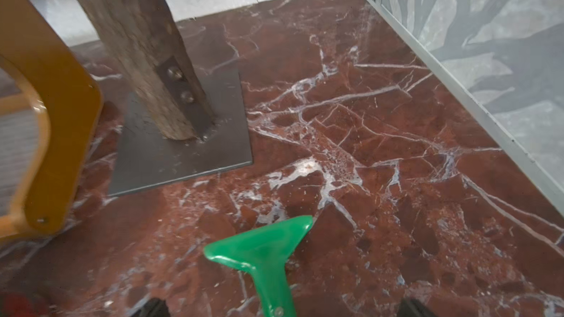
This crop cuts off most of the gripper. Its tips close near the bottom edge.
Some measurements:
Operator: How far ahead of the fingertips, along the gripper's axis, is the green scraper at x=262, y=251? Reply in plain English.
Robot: Looks like 5.3 centimeters.
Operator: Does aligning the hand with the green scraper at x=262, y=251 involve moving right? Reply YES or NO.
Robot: NO
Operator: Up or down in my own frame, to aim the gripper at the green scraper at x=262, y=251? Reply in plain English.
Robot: Go down.
